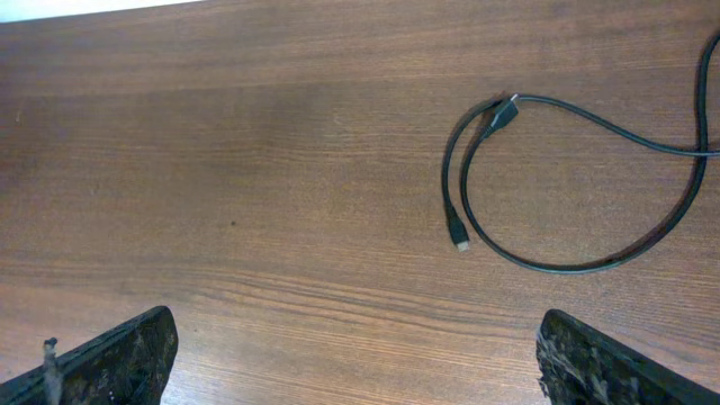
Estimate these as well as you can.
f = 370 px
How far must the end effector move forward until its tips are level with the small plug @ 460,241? 24.0 cm
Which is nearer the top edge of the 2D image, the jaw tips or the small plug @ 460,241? the small plug @ 460,241
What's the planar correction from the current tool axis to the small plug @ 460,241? 10.0 cm right; 11.4 cm down
